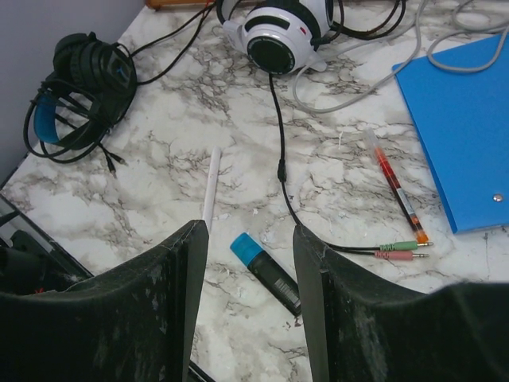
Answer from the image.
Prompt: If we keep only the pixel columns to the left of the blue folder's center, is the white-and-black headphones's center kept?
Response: yes

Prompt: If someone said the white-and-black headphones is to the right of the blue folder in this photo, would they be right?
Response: no

